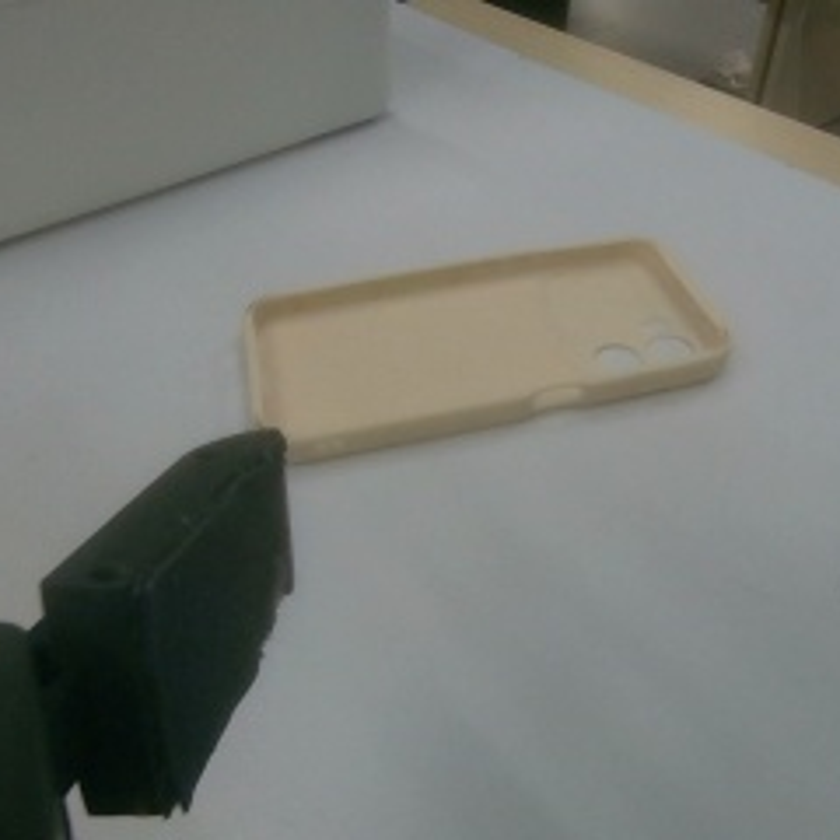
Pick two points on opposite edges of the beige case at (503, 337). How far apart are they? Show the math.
True span ≈ 16.9 cm
Edges: (249, 387), (702, 299)
Span in the image = √((702 − 249)² + (387 − 299)²) = 461 px
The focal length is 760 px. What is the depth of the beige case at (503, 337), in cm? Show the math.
Distance = focal length × true span ÷ span in the image = 760 × 16.9 ÷ 461 = 27.9 cm
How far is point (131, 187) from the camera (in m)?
0.344
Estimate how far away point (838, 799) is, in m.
0.171
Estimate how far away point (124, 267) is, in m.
0.316
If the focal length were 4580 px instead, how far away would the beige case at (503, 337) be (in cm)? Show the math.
Distance = focal length × true span ÷ span in the image = 4580 × 16.9 ÷ 461 = 167.9 cm
